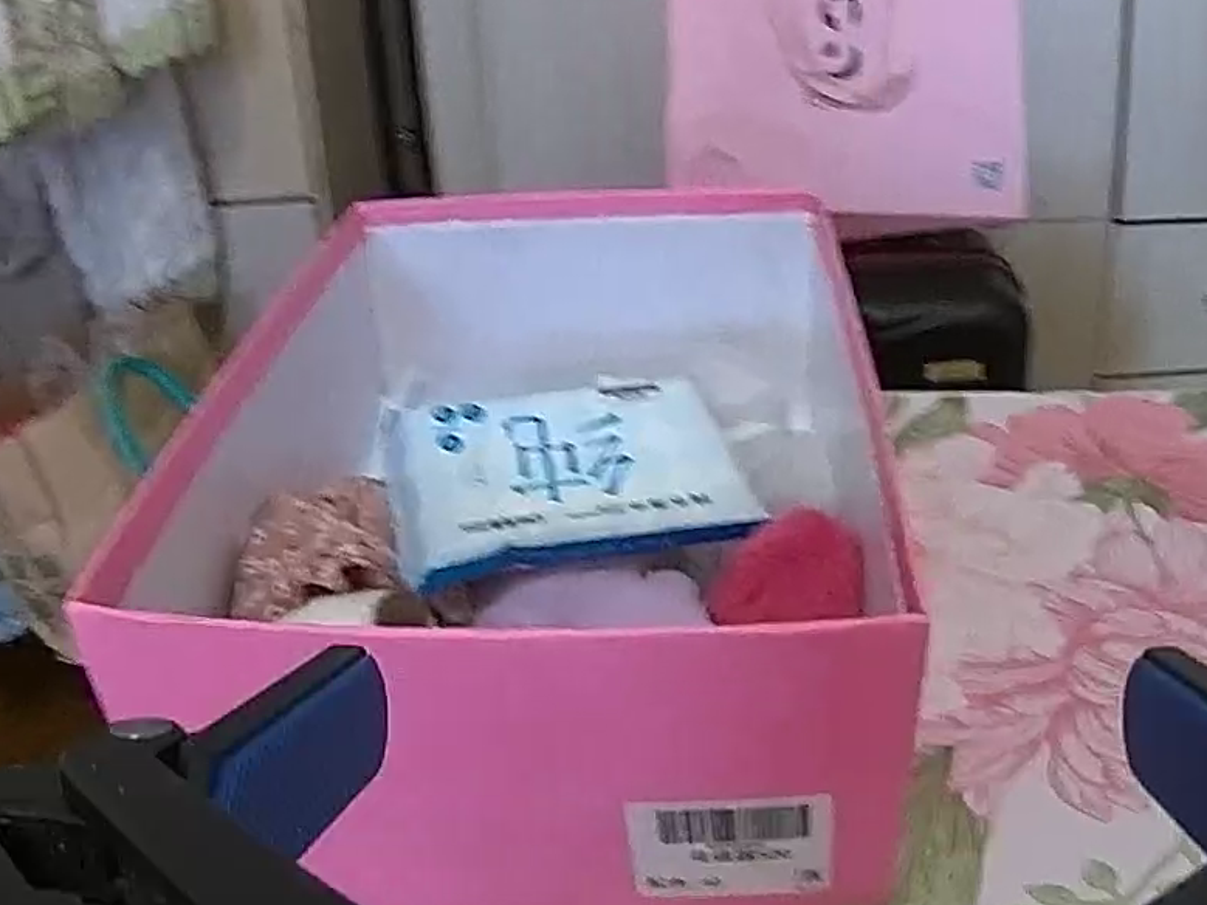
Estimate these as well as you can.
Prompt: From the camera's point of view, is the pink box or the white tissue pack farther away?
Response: The white tissue pack

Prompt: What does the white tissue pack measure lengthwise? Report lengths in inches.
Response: About 4.6 in

